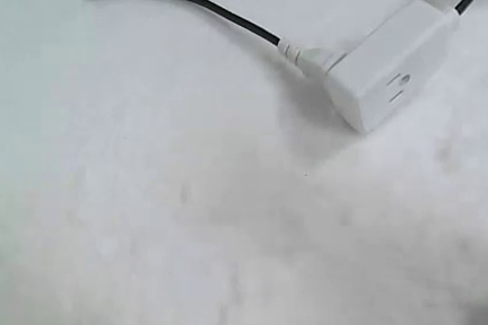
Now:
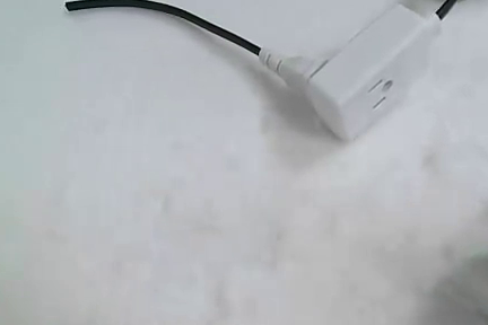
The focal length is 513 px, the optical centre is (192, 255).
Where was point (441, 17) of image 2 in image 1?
[460, 12]
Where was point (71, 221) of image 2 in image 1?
[84, 211]
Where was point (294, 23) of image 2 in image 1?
[311, 14]
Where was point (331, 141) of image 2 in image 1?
[348, 134]
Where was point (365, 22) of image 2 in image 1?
[383, 14]
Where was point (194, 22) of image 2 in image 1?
[214, 10]
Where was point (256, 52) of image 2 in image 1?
[275, 42]
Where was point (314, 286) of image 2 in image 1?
[328, 279]
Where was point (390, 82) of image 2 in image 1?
[407, 76]
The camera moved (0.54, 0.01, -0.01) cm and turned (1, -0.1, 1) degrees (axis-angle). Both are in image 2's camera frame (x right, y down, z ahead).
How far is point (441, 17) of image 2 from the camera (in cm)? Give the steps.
Same point in image 1: (460, 12)
Lens distortion: small
Corrected for the turn = (460, 12) rotated by (-1, 0.1, -1) degrees = (455, 18)
Parallax in x = 455 − 441 = 14 px
Pixels from centre = 455 − 192 = 263 px
Depth = (focal length × move right − pixels from centre × move ahead) / parallax = (513 × 0.54 − 263 × (-0.01)) / 14 = (277.02 − (-2.63)) / 14 = 279.65 / 14 = 20.0 cm
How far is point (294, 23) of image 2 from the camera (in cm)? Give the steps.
Same point in image 1: (311, 14)
Lens distortion: small
Corrected for the turn = (311, 14) rotated by (-1, 0.1, -1) degrees = (307, 23)
Parallax in x = 307 − 294 = 13 px
Pixels from centre = 307 − 192 = 115 px
Depth = (focal length × move right − pixels from centre × move ahead) / parallax = (513 × 0.54 − 115 × (-0.01)) / 13 = (277.02 − (-1.15)) / 13 = 278.17 / 13 = 21.4 cm
